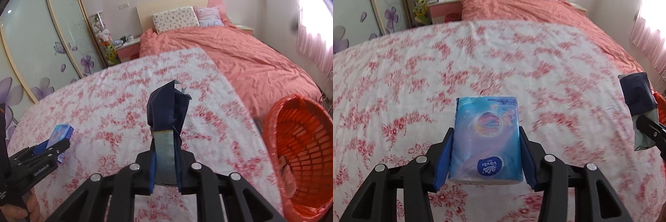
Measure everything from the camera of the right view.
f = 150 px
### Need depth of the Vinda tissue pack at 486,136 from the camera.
10.3 cm

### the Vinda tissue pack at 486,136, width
4.9 cm

